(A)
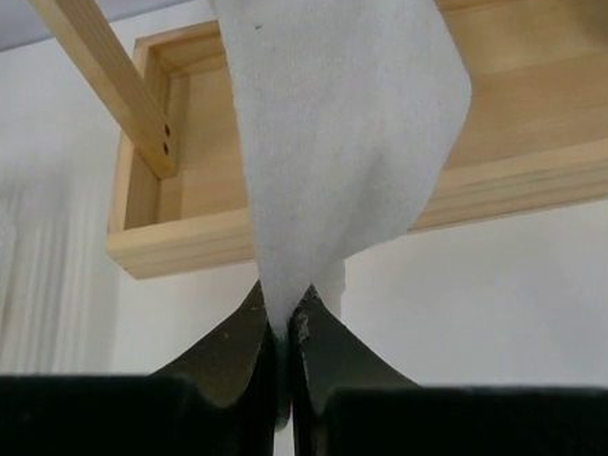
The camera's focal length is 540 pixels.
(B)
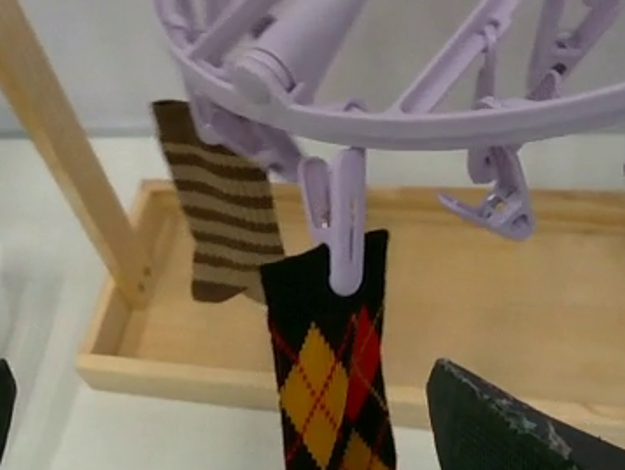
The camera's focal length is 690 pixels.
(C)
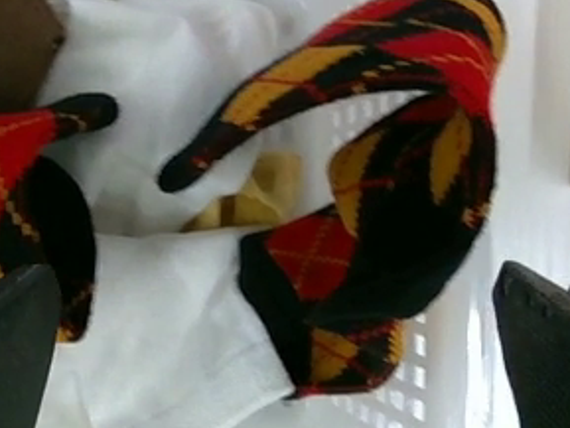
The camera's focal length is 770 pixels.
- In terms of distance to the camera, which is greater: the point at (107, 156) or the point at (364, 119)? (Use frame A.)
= point at (107, 156)
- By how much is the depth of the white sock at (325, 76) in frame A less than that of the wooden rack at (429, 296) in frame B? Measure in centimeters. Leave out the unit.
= 57.3
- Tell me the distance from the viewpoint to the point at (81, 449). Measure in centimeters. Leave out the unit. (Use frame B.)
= 62.3
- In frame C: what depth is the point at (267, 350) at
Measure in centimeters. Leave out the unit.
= 29.4
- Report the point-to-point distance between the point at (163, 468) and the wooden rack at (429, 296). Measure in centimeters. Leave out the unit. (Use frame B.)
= 30.1
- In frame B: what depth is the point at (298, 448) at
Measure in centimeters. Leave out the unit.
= 29.6
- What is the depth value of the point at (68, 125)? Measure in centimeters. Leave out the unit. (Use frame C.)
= 22.0
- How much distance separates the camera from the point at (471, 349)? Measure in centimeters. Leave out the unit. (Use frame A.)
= 34.9
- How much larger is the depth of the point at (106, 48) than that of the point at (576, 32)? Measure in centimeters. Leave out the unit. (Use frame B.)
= 46.7
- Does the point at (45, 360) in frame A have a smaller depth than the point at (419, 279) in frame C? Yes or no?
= No.
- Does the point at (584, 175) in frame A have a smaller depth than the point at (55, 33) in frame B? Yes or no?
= Yes.
